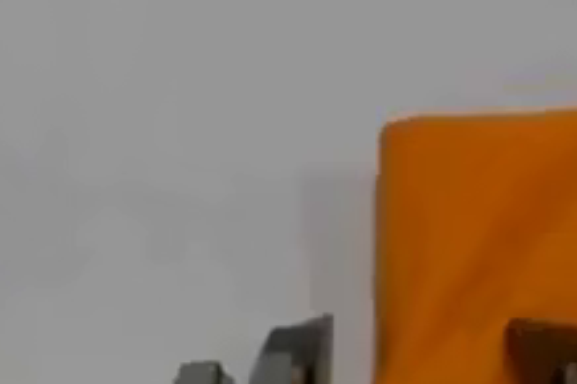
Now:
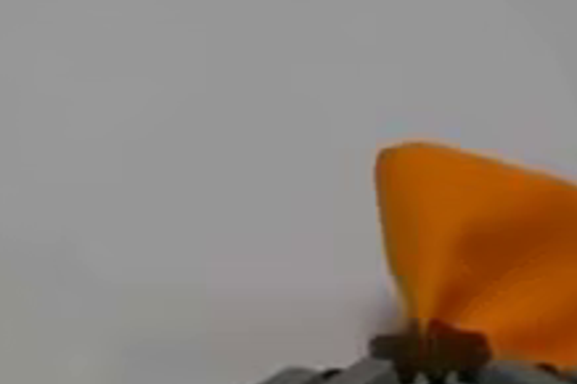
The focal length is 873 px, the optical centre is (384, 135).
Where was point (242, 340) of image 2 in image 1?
[256, 205]
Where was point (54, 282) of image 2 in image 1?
[44, 129]
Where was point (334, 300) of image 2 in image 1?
[361, 170]
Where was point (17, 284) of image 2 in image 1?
[2, 129]
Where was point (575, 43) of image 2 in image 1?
out of view
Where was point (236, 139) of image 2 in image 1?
out of view
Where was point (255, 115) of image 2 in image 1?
out of view
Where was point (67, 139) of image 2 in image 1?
out of view
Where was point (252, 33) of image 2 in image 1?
out of view
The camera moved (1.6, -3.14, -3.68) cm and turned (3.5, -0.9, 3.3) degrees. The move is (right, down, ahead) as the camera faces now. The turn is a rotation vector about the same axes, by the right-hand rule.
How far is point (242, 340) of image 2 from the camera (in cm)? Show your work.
In image 1: (256, 205)
Lens distortion: small
Without the rotation = (256, 205) rotated by (-3.5, 0.9, -3.3) degrees = (275, 266)
Parallax in y = 266 - 340 = -74 px
Pixels from centre = 266 - 135 = 131 px
Depth = (focal length · move down - pixels from centre · move ahead) / parallax = (873 · (-3.14) - 131 · (-3.68)) / (-74) = (-2741.22 - (-482.08)) / (-74) = -2259.14 / (-74) = 30.5 cm
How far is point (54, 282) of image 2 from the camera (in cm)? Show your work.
In image 1: (44, 129)
Lens distortion: small
Without the rotation = (44, 129) rotated by (-3.5, 0.9, -3.3) degrees = (61, 201)
Parallax in y = 201 - 282 = -81 px
Pixels from centre = 201 - 135 = 66 px
Depth = (focal length · move down - pixels from centre · move ahead) / parallax = (873 · (-3.14) - 66 · (-3.68)) / (-81) = (-2741.22 - (-242.88)) / (-81) = -2498.34 / (-81) = 30.8 cm
